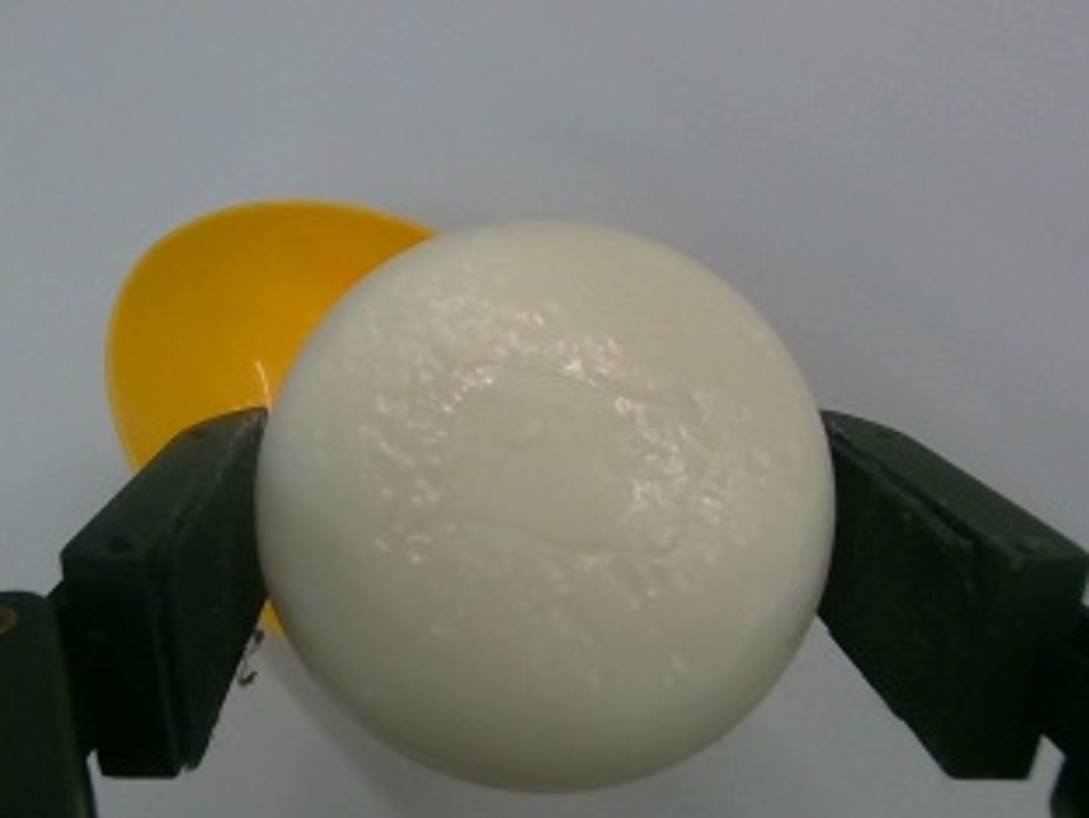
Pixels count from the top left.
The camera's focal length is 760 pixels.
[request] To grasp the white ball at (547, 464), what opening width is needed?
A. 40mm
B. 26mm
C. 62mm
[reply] C.
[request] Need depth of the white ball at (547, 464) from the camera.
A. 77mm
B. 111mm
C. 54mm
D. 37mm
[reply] A.
